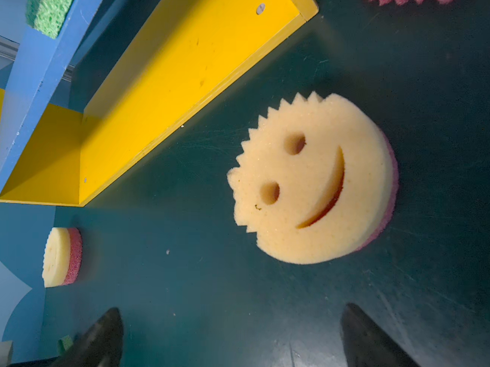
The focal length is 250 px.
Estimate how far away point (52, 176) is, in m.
0.472
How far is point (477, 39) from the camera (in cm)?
13.8
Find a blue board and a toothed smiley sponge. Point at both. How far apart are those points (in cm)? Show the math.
Blue board: at (45, 54), depth ≈ 22.2 cm
Toothed smiley sponge: at (315, 177), depth ≈ 15.0 cm
Offset in the image plane ≈ 23.5 cm
Depth offset = 22.2 − 15.0 = 7.2 cm
Straight-line distance = √(offset in the image plane² + depth offset²) = √(23.5² + 7.2²) = 24.6 cm
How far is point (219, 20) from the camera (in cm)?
27.5
